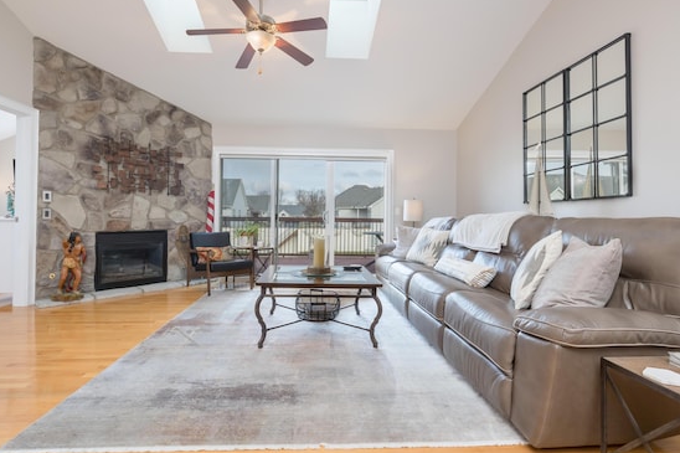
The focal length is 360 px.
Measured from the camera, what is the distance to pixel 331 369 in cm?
233

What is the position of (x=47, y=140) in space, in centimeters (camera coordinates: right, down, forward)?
(-330, -97, 390)

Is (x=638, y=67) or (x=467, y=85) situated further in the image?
(x=467, y=85)

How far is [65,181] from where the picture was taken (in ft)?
13.3

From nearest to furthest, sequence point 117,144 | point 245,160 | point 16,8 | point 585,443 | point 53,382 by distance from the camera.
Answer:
point 585,443 → point 53,382 → point 16,8 → point 117,144 → point 245,160

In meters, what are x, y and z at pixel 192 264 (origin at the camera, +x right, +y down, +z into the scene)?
(-1.92, 0.50, 4.65)

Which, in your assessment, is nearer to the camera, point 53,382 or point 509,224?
point 53,382

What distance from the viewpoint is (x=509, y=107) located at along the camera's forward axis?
432 centimetres

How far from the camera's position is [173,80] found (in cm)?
449

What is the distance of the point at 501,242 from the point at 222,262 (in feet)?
10.6

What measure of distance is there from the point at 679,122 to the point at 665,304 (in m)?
1.40

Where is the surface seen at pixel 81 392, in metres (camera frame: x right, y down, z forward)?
(-1.43, 0.91, 1.95)

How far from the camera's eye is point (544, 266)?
85.9 inches

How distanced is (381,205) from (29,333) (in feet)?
15.0

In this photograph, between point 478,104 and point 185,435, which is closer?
point 185,435

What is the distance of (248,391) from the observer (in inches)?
79.4

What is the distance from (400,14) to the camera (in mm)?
3649

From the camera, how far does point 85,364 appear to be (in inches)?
91.8

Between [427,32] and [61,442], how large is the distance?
4385 millimetres

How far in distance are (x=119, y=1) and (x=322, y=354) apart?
12.4ft

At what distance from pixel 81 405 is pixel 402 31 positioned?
4.15 meters

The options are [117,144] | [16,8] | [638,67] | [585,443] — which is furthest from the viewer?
[117,144]

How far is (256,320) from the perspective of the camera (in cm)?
330
